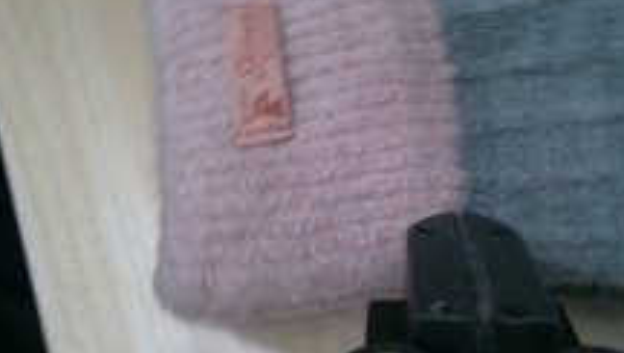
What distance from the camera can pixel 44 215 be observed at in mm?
167

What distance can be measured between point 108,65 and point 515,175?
12.2 cm

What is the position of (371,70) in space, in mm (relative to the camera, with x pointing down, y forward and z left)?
(-21, 125, -12)

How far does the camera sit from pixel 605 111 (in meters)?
0.107

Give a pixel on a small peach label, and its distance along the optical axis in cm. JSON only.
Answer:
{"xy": [258, 70], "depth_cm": 12.9}

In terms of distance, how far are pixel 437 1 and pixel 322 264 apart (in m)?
0.063

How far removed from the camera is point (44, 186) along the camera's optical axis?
0.171m

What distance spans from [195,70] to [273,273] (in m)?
0.050

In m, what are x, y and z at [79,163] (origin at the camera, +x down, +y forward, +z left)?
(-0.003, 0.171, 0.059)

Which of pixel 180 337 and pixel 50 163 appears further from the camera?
pixel 50 163

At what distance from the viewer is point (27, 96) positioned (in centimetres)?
18.7

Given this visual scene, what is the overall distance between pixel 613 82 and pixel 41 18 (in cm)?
16.3

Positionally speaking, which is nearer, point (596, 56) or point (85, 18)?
point (596, 56)

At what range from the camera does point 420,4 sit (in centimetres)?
13.3

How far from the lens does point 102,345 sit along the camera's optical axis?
14.6 centimetres

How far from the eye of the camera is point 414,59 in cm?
12.4

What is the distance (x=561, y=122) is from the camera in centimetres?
10.9

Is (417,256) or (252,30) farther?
(252,30)
